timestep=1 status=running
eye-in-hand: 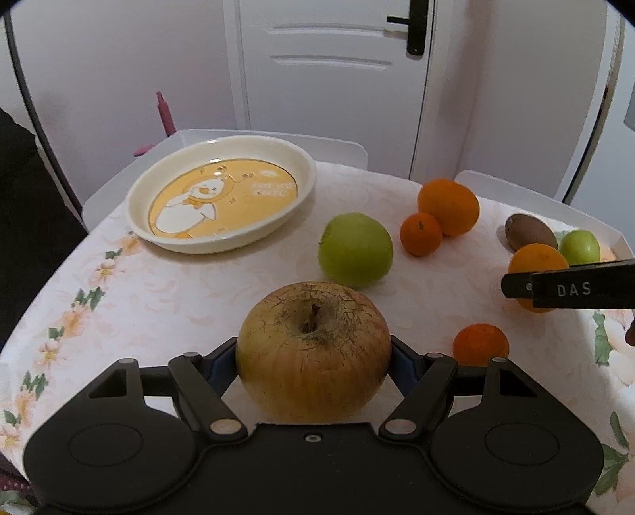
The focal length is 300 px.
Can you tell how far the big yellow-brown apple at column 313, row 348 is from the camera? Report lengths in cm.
10.9 cm
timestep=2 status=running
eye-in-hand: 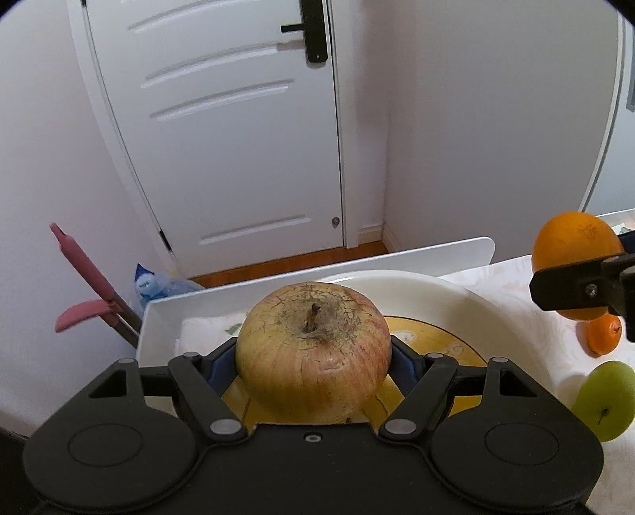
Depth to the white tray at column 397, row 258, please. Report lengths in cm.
19.7 cm
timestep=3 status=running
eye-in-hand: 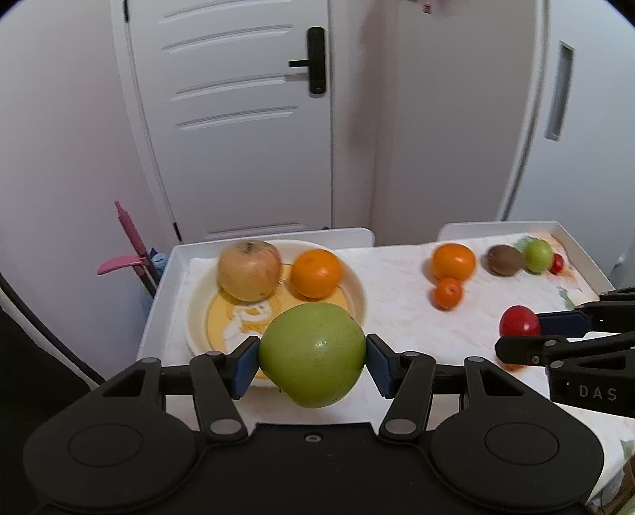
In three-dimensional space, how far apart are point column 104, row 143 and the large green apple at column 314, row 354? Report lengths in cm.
108.0 cm
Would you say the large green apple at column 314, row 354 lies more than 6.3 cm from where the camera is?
yes
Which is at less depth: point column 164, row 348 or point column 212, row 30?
point column 164, row 348
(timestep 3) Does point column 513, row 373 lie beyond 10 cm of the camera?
yes
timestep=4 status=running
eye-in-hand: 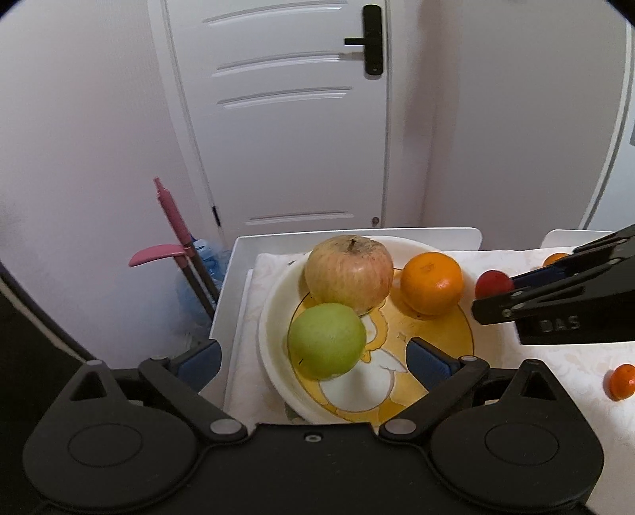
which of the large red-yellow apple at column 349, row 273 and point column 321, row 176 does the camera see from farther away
point column 321, row 176
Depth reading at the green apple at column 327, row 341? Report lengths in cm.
19.2 cm
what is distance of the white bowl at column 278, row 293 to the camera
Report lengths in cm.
24.9 cm
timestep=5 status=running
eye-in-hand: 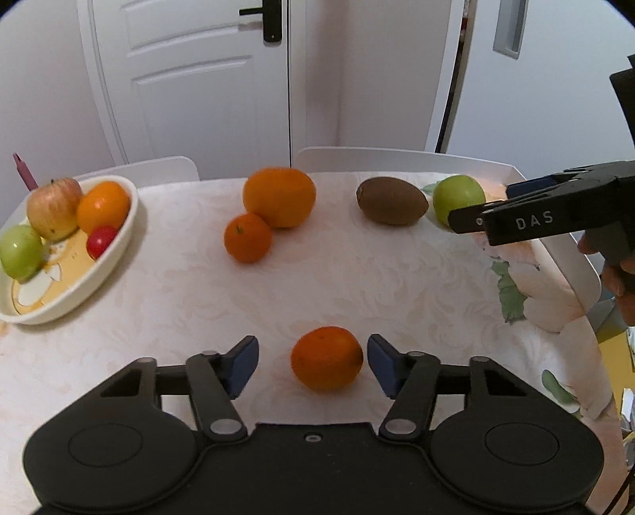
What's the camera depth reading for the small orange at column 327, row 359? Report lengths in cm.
14.7 cm
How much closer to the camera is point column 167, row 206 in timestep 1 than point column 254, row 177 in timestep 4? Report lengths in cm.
88.3 cm
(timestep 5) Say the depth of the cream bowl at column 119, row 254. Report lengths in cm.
20.7 cm
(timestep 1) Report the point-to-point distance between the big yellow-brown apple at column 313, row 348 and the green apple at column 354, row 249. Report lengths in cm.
10.1 cm
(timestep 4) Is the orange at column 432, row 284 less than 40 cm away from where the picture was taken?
yes
